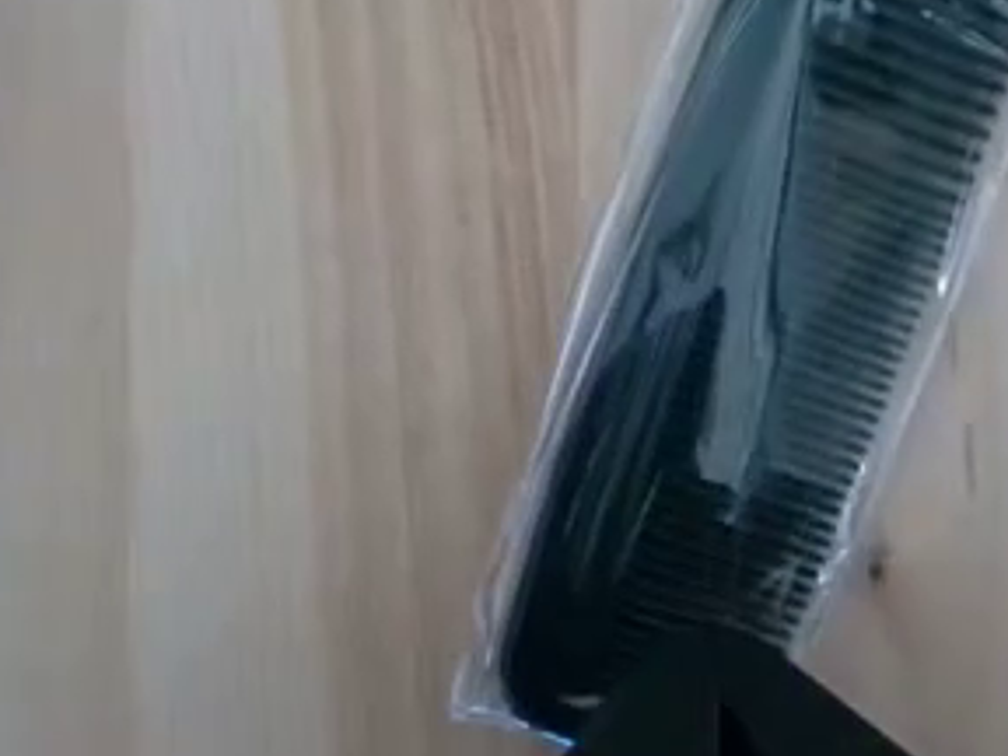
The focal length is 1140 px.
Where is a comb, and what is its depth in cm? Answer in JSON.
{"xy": [778, 264], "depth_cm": 10.6}
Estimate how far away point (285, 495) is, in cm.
10.9
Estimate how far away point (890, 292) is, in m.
0.107
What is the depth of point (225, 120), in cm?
11.1
